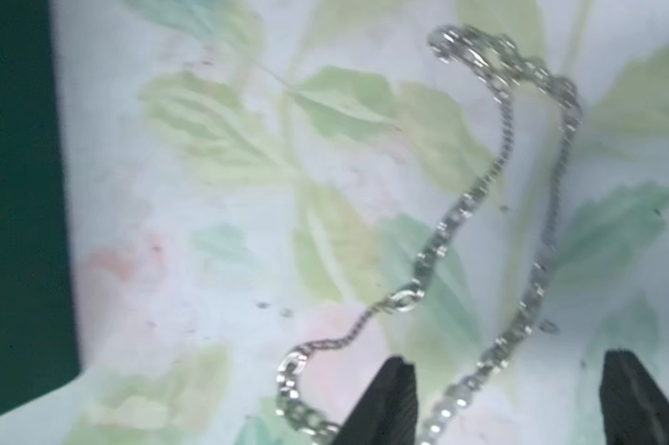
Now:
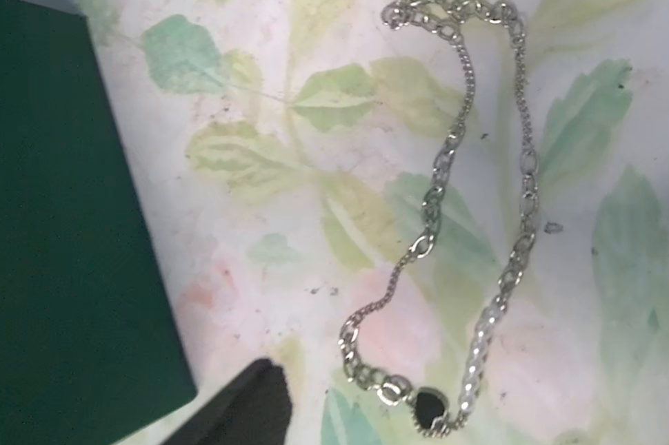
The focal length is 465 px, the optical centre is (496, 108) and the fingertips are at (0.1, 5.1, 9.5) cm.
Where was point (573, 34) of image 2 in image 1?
[626, 142]
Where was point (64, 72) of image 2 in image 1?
out of view
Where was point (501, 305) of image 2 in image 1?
[473, 388]
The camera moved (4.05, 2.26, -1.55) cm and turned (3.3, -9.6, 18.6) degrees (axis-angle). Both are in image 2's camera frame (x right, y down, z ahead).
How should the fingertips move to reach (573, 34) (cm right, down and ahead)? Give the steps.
In image 1: (626, 142)
Lens distortion: small
Without the rotation = (626, 142) rotated by (-3.3, 9.6, -18.6) degrees = (723, 112)
Disparity in x = 723 − 573 = 150 px
Pixels from centre = 723 − 496 = 227 px
Depth = (focal length × move right − pixels from centre × move ahead) / disparity = (465 × 4.05 − 227 × (-1.55)) / 150 = (1883.25 − (-351.85)) / 150 = 2235.1 / 150 = 14.9 cm
Right of the camera ≈ 2.5 cm
Down from the camera ≈ -2.2 cm
Offset = (right, down, depth) − fingertips = (2.5, -2.2, 14.9) − (0.1, 5.1, 9.5) = (2.4, -7.3, 5.4) cm
Would closing now pinch that exact spot? no
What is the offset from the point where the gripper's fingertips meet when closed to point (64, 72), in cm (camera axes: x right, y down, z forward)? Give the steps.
In image 1: out of view, so can't triangulate
Depth by eye ≈ 19.7 cm
Right of the camera ≈ -18.4 cm
Down from the camera ≈ -1.4 cm
Offset = (right, down, depth) − fingertips = (-18.4, -1.4, 19.7) − (0.1, 5.1, 9.5) = (-18.5, -6.5, 10.2) cm
Would closing now pinch that exact spot? no
